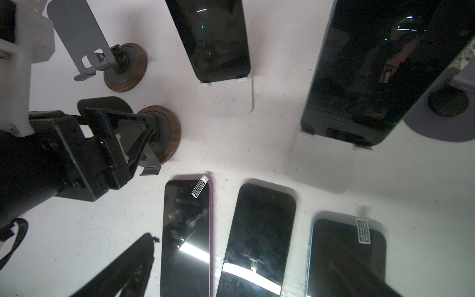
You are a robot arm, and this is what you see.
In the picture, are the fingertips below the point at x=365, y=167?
yes
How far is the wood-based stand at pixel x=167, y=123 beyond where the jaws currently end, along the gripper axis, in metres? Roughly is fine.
~0.18m
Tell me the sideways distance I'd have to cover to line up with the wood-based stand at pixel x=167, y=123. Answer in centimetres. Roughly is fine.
left by 11cm
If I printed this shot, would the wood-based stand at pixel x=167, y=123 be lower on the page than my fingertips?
no
